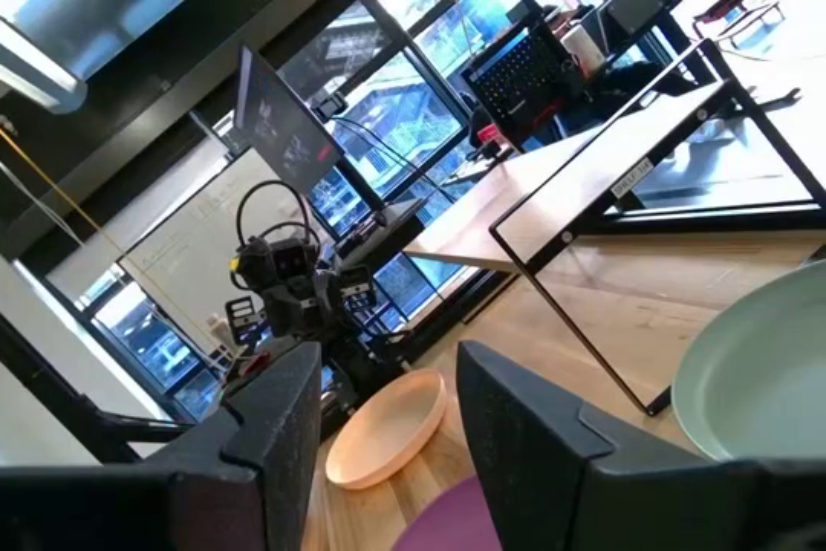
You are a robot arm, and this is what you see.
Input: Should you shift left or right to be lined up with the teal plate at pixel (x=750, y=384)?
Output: Right
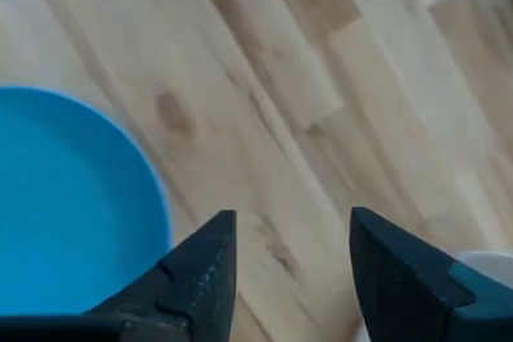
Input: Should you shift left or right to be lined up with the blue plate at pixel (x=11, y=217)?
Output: Left
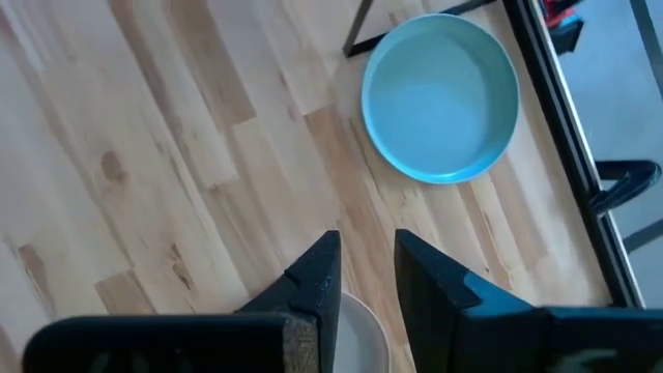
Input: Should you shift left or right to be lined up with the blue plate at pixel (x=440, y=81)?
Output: Right
